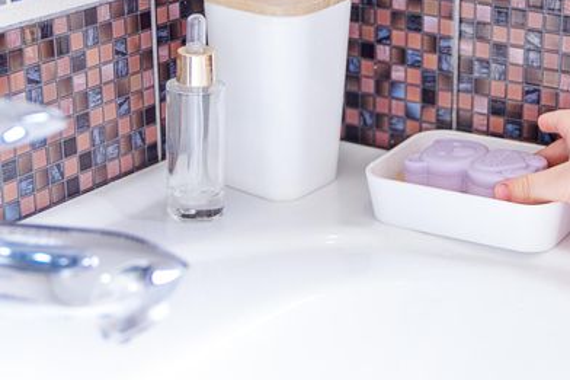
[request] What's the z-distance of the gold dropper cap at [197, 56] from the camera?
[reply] About 1140 millimeters from the camera.
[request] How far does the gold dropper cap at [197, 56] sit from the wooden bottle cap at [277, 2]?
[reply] approx 60 millimeters
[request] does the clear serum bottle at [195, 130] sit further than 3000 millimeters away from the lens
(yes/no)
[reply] no
